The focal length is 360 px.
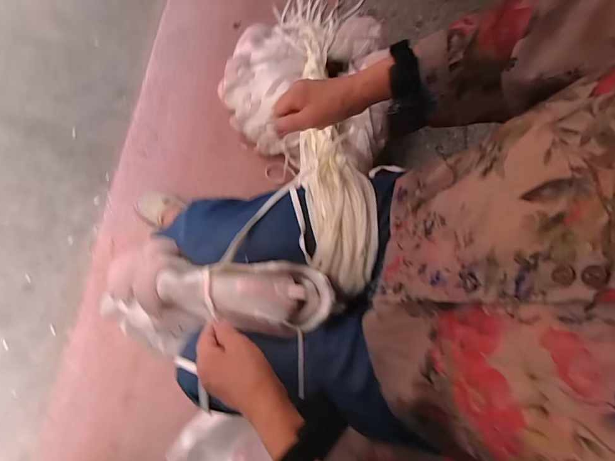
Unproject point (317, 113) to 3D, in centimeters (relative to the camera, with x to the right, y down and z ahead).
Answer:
(1.0, -13.1, 40.1)

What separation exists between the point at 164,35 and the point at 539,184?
3.572ft

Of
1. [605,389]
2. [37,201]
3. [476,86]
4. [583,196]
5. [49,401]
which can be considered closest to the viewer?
[605,389]

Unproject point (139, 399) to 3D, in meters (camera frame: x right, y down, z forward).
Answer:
(-0.423, 0.422, 0.858)

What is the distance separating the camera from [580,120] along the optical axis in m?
0.206

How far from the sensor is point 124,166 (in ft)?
2.941

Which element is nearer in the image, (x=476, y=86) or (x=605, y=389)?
(x=605, y=389)

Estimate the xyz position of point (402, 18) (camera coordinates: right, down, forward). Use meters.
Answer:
(0.278, -0.634, 1.098)

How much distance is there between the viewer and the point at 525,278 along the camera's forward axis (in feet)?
0.710

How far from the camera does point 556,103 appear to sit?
23.3 centimetres

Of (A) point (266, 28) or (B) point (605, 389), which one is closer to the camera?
(B) point (605, 389)

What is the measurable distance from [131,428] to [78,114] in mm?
854

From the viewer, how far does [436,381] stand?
269 mm

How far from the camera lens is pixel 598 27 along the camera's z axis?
27.5 cm

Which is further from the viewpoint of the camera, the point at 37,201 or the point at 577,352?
the point at 37,201

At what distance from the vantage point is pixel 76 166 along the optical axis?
93.0cm

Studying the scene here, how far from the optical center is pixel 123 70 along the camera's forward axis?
97.5cm

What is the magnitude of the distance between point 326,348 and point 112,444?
0.712 metres

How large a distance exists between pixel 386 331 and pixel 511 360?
0.147 metres

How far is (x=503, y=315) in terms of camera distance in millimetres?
224

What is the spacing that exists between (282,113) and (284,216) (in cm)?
13.1

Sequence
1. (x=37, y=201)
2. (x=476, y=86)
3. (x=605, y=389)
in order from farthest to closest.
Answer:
1. (x=37, y=201)
2. (x=476, y=86)
3. (x=605, y=389)

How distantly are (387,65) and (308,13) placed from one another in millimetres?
859
